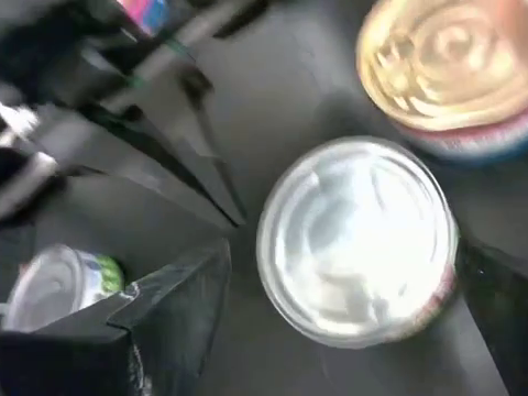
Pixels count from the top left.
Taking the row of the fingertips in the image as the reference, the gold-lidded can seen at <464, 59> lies above it.
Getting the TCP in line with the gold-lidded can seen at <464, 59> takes 2 inches right and 2 inches up.
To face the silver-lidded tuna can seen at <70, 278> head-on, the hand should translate 7 inches left and 3 inches down.
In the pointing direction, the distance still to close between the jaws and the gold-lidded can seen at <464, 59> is 2 inches.
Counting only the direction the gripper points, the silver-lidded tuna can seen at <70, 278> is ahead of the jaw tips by 4 inches.
